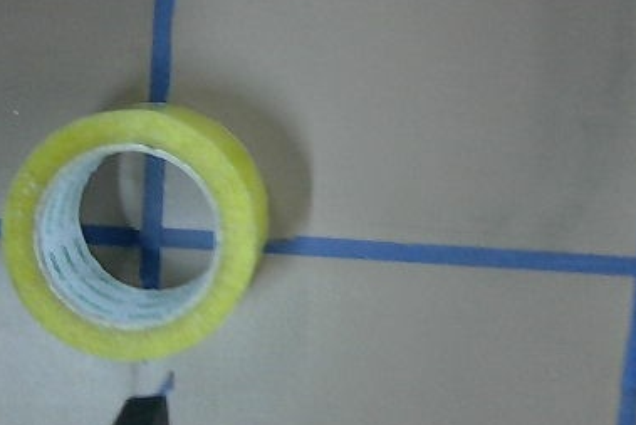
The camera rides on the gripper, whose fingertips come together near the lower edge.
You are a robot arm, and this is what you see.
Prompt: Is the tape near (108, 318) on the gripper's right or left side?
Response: Going by the photo, left.

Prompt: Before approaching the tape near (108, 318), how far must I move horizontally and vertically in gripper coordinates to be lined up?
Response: Move 11.7 centimetres left and 4.5 centimetres down.

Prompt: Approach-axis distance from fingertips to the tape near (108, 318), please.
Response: I'd say 17.8 centimetres.

